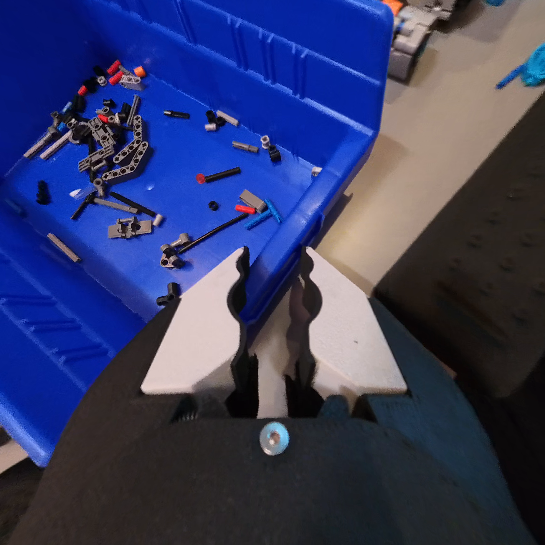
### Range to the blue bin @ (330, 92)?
14.1 centimeters

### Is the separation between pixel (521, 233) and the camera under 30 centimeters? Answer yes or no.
yes

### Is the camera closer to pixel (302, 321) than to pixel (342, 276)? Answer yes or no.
no

